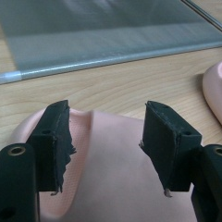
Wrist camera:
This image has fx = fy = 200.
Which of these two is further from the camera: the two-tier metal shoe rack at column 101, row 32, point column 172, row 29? My answer is point column 172, row 29.
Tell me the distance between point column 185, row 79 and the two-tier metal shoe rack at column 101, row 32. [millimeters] About 152 mm, straight-line.
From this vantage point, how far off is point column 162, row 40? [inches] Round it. Its depth is about 14 in.
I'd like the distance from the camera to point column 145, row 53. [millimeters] Roughly 316 mm from the viewpoint.
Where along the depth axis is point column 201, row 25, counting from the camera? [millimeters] Estimated at 455 mm.
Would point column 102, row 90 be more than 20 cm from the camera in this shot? yes
